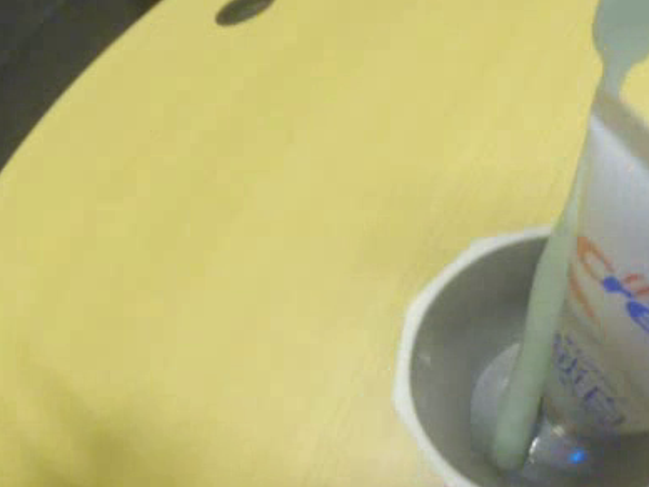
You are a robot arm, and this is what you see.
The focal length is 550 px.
the point at [523, 30] camera distance	30.5 centimeters
the point at [319, 427] vs the point at [392, 154] closest	The point at [319, 427]
the point at [339, 291] camera range	25.6 centimeters
deeper object, the point at [359, 0] vs the point at [309, 309]	The point at [359, 0]
measured distance the point at [309, 309] to the point at [392, 154]	10.2 centimeters
distance from camera to the point at [150, 381]	27.4 centimeters
